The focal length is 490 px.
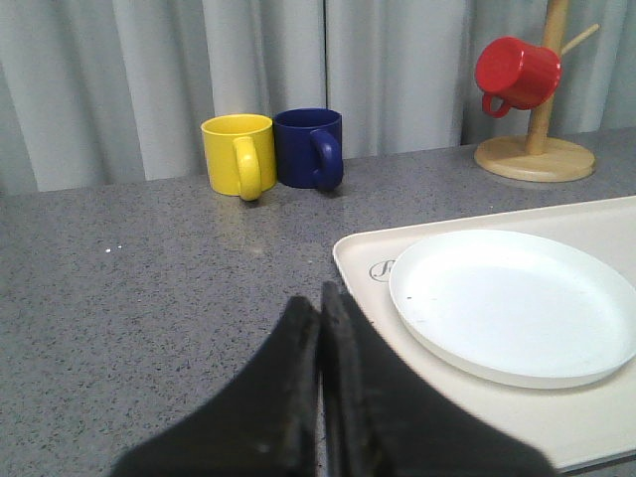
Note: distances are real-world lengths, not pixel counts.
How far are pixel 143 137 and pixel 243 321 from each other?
1.170 ft

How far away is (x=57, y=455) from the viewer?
0.960 ft

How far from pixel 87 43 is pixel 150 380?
0.460 meters

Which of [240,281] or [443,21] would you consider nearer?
[240,281]

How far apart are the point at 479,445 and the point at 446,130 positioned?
69.7 cm

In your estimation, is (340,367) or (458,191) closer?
(340,367)

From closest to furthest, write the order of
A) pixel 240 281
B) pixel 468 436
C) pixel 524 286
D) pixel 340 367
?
pixel 468 436 < pixel 340 367 < pixel 524 286 < pixel 240 281

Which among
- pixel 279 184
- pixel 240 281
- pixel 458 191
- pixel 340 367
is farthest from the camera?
pixel 279 184

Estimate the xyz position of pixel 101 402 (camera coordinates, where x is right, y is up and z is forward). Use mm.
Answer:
(-144, -124, 326)

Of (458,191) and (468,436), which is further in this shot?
(458,191)

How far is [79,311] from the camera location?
41.7 centimetres

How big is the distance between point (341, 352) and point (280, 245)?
1.332 feet

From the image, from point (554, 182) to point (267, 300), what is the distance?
395 mm

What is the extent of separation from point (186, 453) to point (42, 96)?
65.6cm

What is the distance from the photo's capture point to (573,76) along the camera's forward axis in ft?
2.393

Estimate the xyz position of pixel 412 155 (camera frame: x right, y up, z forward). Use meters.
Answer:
(0.137, 0.088, 0.709)

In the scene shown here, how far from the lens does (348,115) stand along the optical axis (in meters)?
0.678

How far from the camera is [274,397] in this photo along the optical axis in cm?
7.4

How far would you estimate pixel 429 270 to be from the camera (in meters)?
0.438

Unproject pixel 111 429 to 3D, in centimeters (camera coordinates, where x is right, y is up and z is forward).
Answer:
(-12.9, -13.3, 30.7)

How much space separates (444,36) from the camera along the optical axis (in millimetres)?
651

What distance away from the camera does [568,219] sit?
51.4cm

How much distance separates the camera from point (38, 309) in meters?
0.422
